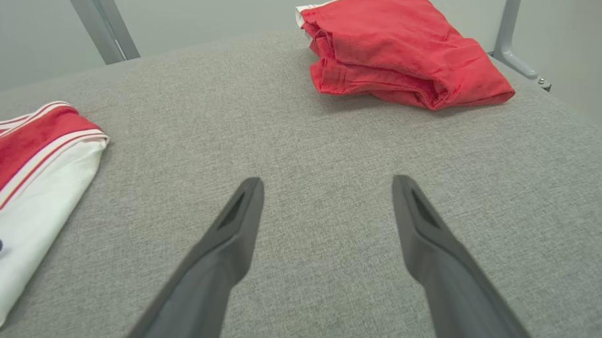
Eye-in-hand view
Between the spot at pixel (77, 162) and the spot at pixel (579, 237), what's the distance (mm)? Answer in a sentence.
Measured point to point, the spot at pixel (77, 162) and the spot at pixel (579, 237) are 334mm apart.
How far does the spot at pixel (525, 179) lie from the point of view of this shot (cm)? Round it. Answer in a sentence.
The range from the camera to the spot at pixel (525, 179) is 21cm.
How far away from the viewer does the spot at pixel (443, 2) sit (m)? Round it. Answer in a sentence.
The range from the camera to the spot at pixel (443, 2) is 0.82m.
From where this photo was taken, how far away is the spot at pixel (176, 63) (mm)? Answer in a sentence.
The distance from the camera to the spot at pixel (176, 63) is 375mm.
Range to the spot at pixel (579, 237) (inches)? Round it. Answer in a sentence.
In this image, the depth of the spot at pixel (579, 237) is roughly 7in.
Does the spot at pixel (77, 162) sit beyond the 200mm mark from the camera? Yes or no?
Yes
